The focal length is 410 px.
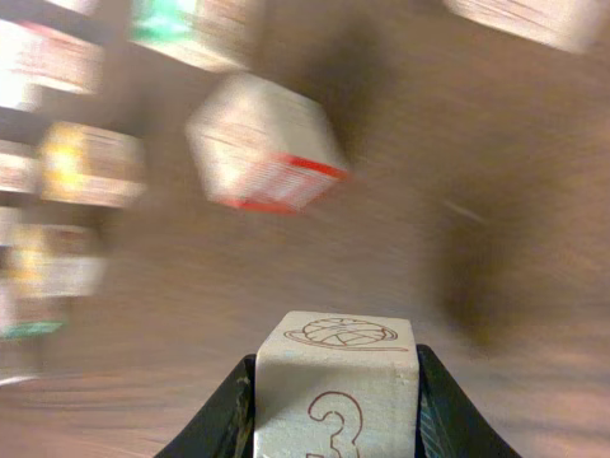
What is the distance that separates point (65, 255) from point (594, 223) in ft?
0.805

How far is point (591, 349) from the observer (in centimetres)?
9.3

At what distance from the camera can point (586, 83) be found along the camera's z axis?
97mm

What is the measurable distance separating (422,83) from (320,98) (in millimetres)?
40

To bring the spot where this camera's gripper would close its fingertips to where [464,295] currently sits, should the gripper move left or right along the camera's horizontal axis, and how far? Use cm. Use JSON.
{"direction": "right", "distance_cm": 4.0}

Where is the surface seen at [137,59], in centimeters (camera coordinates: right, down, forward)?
(-9.4, -9.6, 23.8)

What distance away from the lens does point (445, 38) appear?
12.1cm

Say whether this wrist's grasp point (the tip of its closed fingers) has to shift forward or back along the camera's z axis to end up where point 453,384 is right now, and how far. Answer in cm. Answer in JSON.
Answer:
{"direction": "back", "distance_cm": 1.8}

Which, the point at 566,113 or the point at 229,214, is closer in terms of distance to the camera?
the point at 566,113

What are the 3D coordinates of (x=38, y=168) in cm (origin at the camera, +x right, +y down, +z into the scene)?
(-20.4, -4.6, 32.7)

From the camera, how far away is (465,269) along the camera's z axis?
0.372 ft

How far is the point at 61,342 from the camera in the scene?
281 mm

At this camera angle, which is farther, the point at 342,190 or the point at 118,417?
the point at 118,417

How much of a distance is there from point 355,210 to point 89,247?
0.180 metres

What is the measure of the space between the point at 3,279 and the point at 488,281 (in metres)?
0.360

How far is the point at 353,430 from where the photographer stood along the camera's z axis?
7.8cm

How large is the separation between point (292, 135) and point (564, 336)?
91 millimetres

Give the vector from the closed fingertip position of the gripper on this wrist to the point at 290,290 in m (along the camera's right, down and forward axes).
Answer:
(-0.010, -0.011, 0.059)

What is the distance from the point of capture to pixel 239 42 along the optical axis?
174 millimetres

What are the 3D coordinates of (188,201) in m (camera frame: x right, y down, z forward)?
(-0.055, -0.013, 0.199)

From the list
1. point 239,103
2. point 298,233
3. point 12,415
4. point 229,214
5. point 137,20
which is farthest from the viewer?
point 12,415

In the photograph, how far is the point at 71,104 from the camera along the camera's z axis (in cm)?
29.3

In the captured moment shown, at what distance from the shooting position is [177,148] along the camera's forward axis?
8.16 inches

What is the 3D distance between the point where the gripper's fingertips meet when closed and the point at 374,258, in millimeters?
48

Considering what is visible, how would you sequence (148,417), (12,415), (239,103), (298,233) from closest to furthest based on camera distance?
(239,103), (298,233), (148,417), (12,415)

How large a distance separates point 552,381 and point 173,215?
0.171 meters

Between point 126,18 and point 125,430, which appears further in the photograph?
point 126,18
